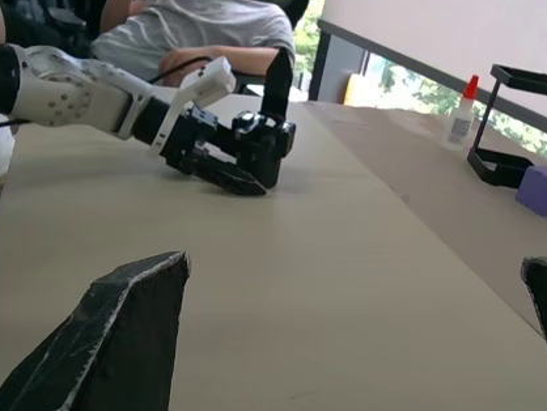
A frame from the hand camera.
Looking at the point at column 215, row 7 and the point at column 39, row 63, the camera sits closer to the point at column 39, row 63.
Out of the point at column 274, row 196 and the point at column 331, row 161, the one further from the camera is the point at column 331, row 161.
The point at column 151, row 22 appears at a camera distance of 57.9 in.
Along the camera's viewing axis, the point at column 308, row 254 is 17.3 in out.
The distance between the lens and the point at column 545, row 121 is 37.6 in.
